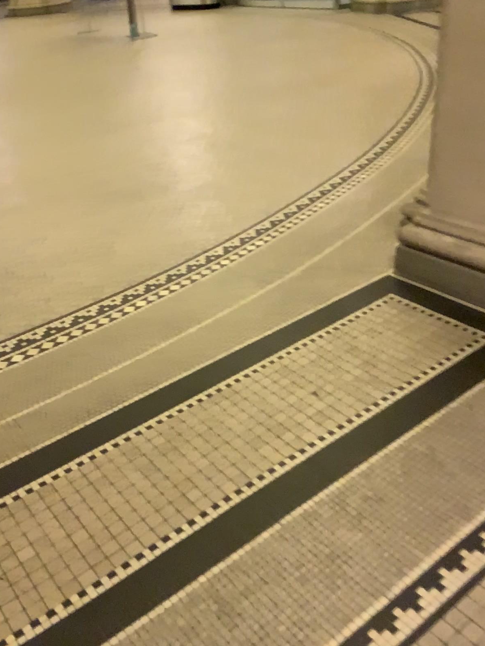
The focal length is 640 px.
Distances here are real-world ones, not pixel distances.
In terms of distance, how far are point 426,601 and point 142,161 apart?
3715mm

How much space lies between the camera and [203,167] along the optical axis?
430 cm

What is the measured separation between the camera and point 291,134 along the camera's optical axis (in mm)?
4808

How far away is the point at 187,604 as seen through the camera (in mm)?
1469

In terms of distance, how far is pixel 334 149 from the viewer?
441cm

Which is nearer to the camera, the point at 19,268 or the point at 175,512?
the point at 175,512

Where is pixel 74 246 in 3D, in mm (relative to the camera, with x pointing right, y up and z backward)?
(-872, 395, -3338)

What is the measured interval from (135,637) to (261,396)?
0.91 m

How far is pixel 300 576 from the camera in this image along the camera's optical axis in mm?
1510

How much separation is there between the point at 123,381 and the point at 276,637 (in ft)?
3.66

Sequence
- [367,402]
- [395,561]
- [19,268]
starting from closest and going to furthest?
[395,561]
[367,402]
[19,268]

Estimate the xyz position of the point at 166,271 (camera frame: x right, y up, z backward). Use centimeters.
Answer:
(-35, 24, -299)

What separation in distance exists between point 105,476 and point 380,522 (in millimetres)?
786

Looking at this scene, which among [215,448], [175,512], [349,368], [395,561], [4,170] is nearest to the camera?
[395,561]

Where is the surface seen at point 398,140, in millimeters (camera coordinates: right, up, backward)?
(1081, 1266, -4495)

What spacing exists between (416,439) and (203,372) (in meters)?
0.77

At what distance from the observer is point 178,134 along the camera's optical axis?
5022 mm

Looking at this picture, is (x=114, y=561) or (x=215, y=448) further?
(x=215, y=448)

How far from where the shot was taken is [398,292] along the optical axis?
2673 mm

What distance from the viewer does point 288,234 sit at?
3.25 meters

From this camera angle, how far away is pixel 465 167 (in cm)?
244

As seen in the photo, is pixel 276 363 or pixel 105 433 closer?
pixel 105 433

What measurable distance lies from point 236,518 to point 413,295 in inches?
53.3
